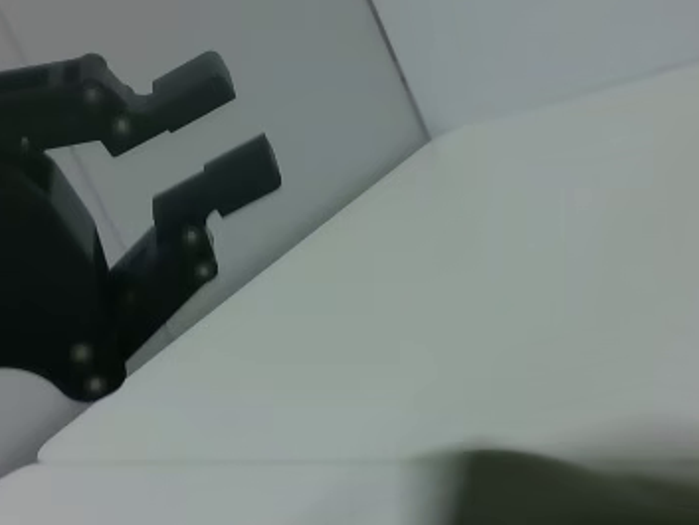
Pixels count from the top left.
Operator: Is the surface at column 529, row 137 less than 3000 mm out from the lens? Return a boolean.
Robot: True
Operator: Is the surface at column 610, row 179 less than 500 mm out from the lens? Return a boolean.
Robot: False
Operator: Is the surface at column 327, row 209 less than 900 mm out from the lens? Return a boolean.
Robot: False
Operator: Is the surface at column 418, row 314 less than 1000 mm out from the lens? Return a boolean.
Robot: True
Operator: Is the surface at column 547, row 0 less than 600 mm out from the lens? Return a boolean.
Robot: False
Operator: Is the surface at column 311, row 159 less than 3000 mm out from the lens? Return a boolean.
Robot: True
